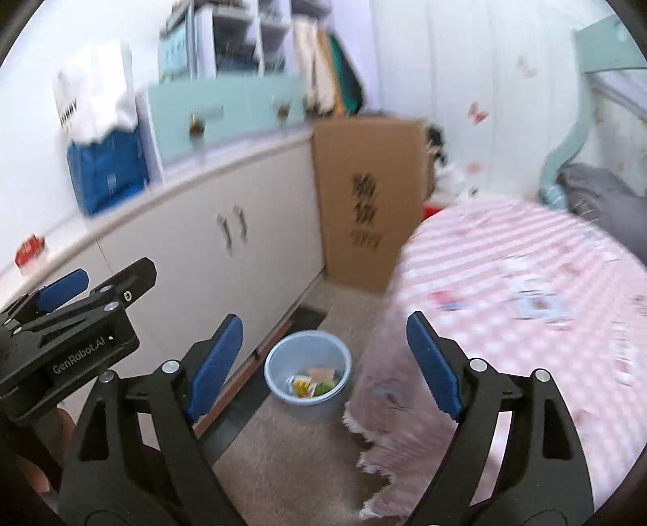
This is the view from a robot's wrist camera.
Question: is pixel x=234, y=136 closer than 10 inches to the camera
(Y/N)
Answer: N.

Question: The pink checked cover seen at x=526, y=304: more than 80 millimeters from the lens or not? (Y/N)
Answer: Y.

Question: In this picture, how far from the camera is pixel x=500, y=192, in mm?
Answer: Pixel x=500, y=192 sits about 1280 millimeters away.

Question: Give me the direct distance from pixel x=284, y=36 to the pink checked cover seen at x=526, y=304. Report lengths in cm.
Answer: Estimated: 131.6 centimeters.

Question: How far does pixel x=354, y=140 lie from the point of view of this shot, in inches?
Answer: Looks like 34.9 inches.

